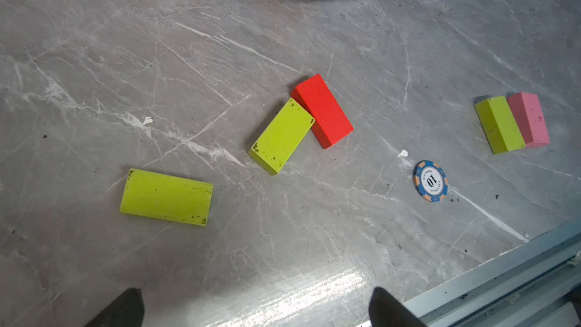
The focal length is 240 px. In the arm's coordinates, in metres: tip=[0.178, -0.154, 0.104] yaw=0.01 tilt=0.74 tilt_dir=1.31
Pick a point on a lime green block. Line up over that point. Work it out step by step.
Lime green block: pixel (160, 196)
Going straight down, the gripper lands at: (225, 267)
Offset right in the image: about -0.049 m
Offset up in the image: about 0.048 m
Image right, in the arm's axes = (cos(yaw), sin(yaw)) = (cos(0.01), sin(0.01)) = (1.000, 0.010)
Image up, in the arm's axes = (-sin(yaw), cos(yaw)) = (-0.010, 1.000)
Move = offset right * image right + offset up * image up = -0.049 * (1.000, 0.010) + 0.048 * (-0.010, 1.000) = (-0.049, 0.048) m
Goal = tip + move = (0.178, -0.154) + (-0.049, 0.048) = (0.129, -0.106) m
Distance to move = sqrt((-0.049)^2 + 0.048^2) = 0.069 m
Lined up to begin with (within 0.02 m)? 0.069 >= 0.02, so no
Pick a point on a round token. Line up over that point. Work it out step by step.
Round token: pixel (429, 174)
Going straight down, the gripper lands at: (225, 267)
Offset right in the image: about 0.209 m
Offset up in the image: about 0.076 m
Image right, in the arm's axes = (cos(yaw), sin(yaw)) = (cos(0.01), sin(0.01)) = (1.000, 0.010)
Image up, in the arm's axes = (-sin(yaw), cos(yaw)) = (-0.010, 1.000)
Move = offset right * image right + offset up * image up = 0.209 * (1.000, 0.010) + 0.076 * (-0.010, 1.000) = (0.208, 0.078) m
Goal = tip + move = (0.178, -0.154) + (0.208, 0.078) = (0.386, -0.076) m
Distance to move = sqrt(0.208^2 + 0.078^2) = 0.222 m
Lined up to begin with (within 0.02 m)? 0.222 >= 0.02, so no
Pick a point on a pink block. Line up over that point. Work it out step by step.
Pink block: pixel (525, 103)
Going straight down, the gripper lands at: (225, 267)
Offset right in the image: about 0.353 m
Offset up in the image: about 0.160 m
Image right, in the arm's axes = (cos(yaw), sin(yaw)) = (cos(0.01), sin(0.01)) = (1.000, 0.010)
Image up, in the arm's axes = (-sin(yaw), cos(yaw)) = (-0.010, 1.000)
Move = offset right * image right + offset up * image up = 0.353 * (1.000, 0.010) + 0.160 * (-0.010, 1.000) = (0.351, 0.164) m
Goal = tip + move = (0.178, -0.154) + (0.351, 0.164) = (0.529, 0.010) m
Distance to move = sqrt(0.351^2 + 0.164^2) = 0.387 m
Lined up to begin with (within 0.02 m)? 0.387 >= 0.02, so no
